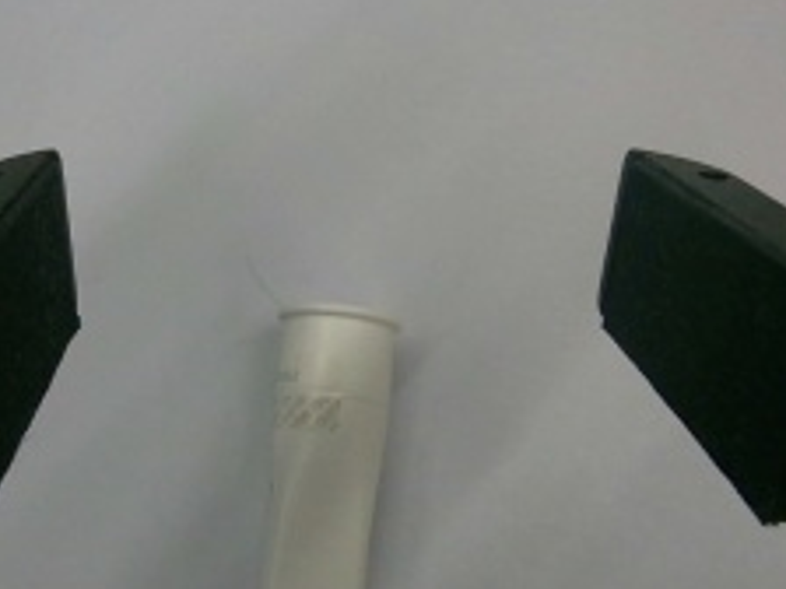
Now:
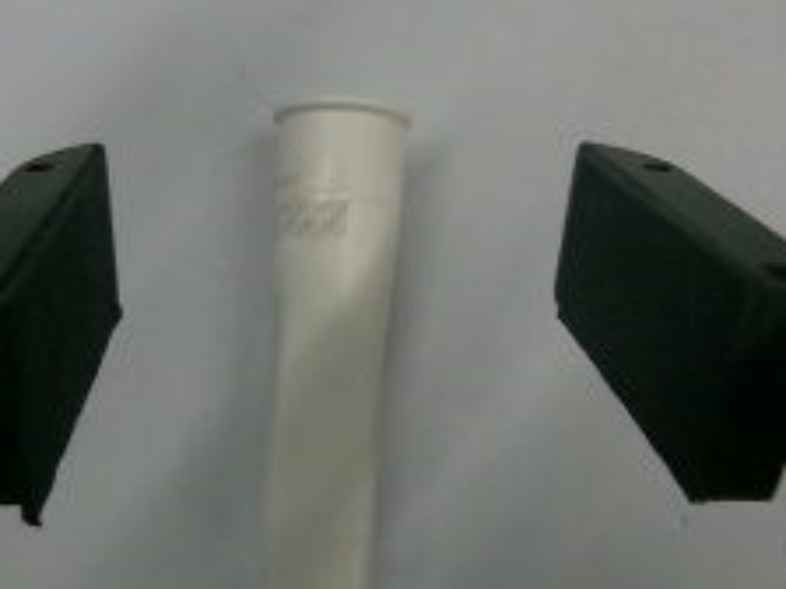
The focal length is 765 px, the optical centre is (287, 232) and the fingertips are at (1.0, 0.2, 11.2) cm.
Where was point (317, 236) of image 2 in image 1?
[312, 429]
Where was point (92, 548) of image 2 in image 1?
out of view
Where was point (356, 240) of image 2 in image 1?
[347, 434]
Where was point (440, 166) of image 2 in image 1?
[426, 363]
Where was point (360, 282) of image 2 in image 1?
[350, 471]
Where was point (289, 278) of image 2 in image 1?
[285, 466]
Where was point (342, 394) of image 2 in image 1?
[329, 579]
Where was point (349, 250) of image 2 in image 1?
[340, 443]
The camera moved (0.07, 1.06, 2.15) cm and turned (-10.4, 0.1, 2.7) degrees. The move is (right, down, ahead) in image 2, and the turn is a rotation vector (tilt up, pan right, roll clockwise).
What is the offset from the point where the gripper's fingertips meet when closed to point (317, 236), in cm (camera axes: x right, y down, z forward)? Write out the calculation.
In image 1: (312, 429)
Lens distortion: small
With the camera's turn undone = (312, 429) rotated by (10.4, -0.1, -2.7) degrees = (316, 285)
Shift in y = 285 - 236 = 49 px
Pixels from centre = 285 - 232 = 53 px
Depth = (focal length * move down - pixels from centre * move ahead) / shift = (765 * 1.06 - 53 * 2.15) / 49 = (810.9 - 113.95) / 49 = 696.95 / 49 = 14.2 cm
Right of the camera = (x - centre x) * depth / focal length = (317 - 287) * 14.2 / 765 = 0.6 cm
Down from the camera = (y - centre y) * depth / focal length = (236 - 232) * 14.2 / 765 = 0.1 cm
Offset = (right, down, depth) - fingertips = (0.6, 0.1, 14.2) - (1.0, 0.2, 11.2) = (-0.4, -0.1, 3.0) cm
Between the fingers? no
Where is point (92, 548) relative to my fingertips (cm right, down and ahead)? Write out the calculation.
In image 1: out of view, so can't triangulate
Depth by eye ~ 15.6 cm
Right of the camera = (x - centre x) * depth / focal length = (92 - 287) * 15.6 / 765 = -4.0 cm
Down from the camera = (y - centre y) * depth / focal length = (548 - 232) * 15.6 / 765 = 6.4 cm
Offset = (right, down, depth) - fingertips = (-4.0, 6.4, 15.6) - (1.0, 0.2, 11.2) = (-5.0, 6.2, 4.4) cm
Between the fingers? no
